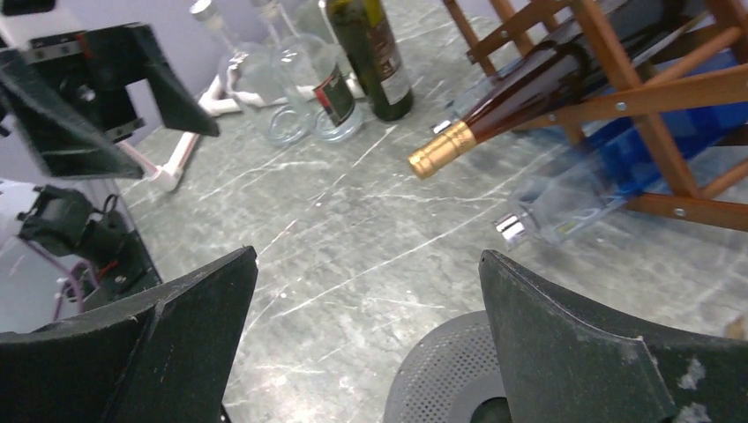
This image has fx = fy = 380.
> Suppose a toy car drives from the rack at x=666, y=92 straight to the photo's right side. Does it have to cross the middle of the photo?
no
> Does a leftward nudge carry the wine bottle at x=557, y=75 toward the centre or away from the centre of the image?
toward the centre
